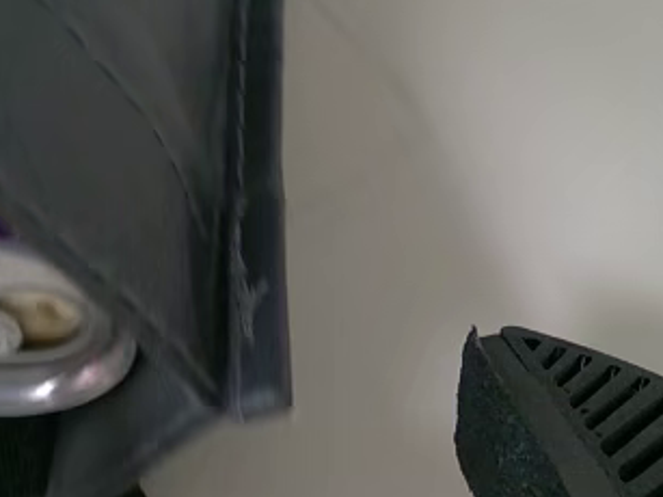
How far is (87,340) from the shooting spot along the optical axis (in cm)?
14.3

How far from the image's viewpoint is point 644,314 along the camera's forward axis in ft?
0.576

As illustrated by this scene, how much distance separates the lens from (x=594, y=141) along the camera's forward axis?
0.194 m

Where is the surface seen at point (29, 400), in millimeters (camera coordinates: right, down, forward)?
(-54, 27, 146)

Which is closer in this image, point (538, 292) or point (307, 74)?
point (538, 292)

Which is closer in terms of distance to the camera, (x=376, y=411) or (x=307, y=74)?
(x=376, y=411)

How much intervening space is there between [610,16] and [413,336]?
9.0 centimetres

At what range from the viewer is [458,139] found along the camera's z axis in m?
0.199

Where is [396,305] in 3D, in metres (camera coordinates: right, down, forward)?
(0.013, 0.012, 0.183)

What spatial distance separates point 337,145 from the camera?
20.3cm

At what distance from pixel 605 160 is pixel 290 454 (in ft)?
0.303

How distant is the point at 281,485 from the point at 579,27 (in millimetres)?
125

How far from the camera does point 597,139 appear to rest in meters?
0.194

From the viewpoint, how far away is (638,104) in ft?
0.646

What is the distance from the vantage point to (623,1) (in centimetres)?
20.9

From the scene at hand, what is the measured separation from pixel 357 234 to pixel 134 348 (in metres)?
0.064

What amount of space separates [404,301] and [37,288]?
0.081 m

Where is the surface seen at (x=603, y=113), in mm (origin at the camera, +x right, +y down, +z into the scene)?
(59, -29, 197)

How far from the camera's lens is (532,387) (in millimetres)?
102

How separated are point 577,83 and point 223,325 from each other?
0.118 m
